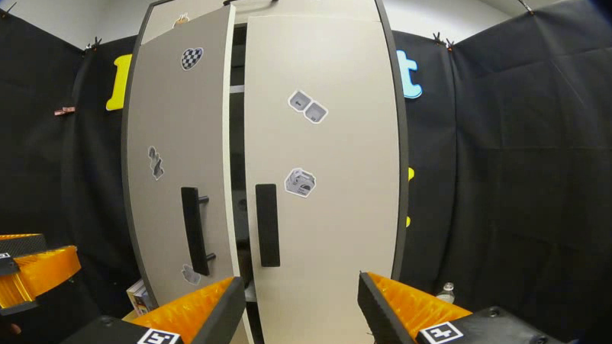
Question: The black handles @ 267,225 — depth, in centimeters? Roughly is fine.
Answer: Relative to the camera, the black handles @ 267,225 sits at a depth of 35cm.

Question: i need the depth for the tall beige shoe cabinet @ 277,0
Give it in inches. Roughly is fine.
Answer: The z-distance from the camera to the tall beige shoe cabinet @ 277,0 is 15in.

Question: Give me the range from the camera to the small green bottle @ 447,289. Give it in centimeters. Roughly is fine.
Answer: The range from the camera to the small green bottle @ 447,289 is 57cm.

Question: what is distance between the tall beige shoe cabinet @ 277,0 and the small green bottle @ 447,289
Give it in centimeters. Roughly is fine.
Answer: The estimated distance from the small green bottle @ 447,289 to the tall beige shoe cabinet @ 277,0 is 95cm.

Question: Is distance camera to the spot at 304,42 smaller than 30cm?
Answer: No.

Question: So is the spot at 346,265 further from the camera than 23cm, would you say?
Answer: Yes.

